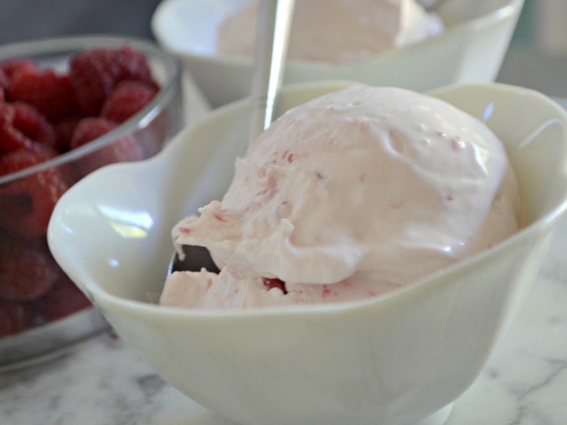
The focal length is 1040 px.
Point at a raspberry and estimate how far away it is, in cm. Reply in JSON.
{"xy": [26, 193], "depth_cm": 26.1}
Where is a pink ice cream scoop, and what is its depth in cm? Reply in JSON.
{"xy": [349, 203], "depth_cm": 21.2}
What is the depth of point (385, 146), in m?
0.22
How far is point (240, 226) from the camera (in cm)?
22.6
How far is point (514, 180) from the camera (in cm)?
22.5
